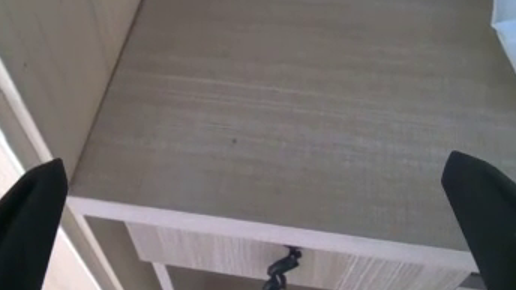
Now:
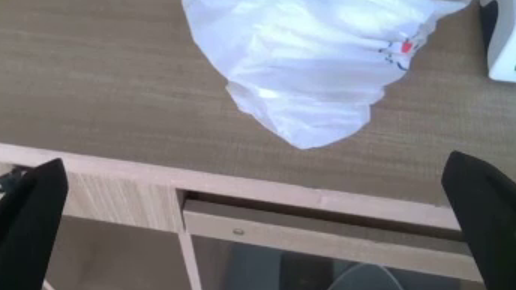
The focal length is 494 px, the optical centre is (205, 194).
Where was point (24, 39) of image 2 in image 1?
[282, 97]
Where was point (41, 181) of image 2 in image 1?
on the gripper
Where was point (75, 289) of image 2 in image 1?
out of view
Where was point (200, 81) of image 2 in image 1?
[510, 152]
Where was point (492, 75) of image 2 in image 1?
out of view
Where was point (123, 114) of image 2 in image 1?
[440, 194]
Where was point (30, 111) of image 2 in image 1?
[328, 189]
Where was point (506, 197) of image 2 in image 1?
on the gripper
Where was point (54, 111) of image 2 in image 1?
[356, 190]
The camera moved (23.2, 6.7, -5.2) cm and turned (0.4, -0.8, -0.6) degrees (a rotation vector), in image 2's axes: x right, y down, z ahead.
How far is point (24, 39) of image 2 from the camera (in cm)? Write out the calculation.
In image 1: (282, 97)
Lens distortion: small
Without the rotation = (282, 97) rotated by (-0.4, 0.8, 0.6) degrees = (290, 101)
Parallax in x = 290 - 24 = 266 px
Pixels from centre = 290 - 205 = 85 px
Depth = (focal length · move right - pixels from centre · move ahead) / parallax = (494 · 23.2 - 85 · (-5.2)) / 266 = (11460.8 - (-442)) / 266 = 11902.8 / 266 = 44.7 cm
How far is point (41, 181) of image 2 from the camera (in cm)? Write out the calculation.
In image 1: it moves with the camera, so can't triangulate
Depth by eye ≈ 11.3 cm
